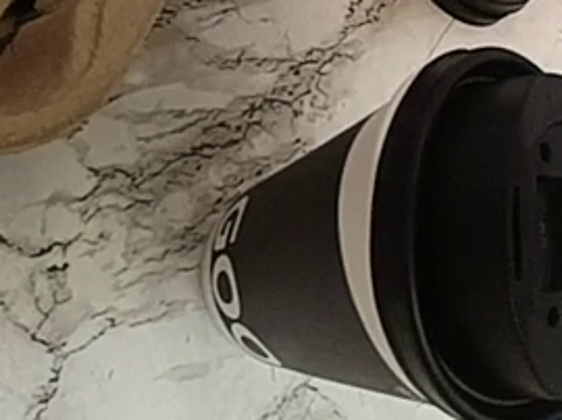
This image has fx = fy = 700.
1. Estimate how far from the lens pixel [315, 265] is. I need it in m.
Roughly 0.155 meters.
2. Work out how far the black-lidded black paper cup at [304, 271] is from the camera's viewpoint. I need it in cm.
Roughly 16.1 centimeters.
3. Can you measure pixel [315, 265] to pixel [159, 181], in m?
Roughly 0.091 meters.
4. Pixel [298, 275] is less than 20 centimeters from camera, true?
Yes.
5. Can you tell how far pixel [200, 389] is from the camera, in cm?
Roughly 22.7 centimeters.
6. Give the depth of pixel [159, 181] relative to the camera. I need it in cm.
Roughly 22.9 centimeters.
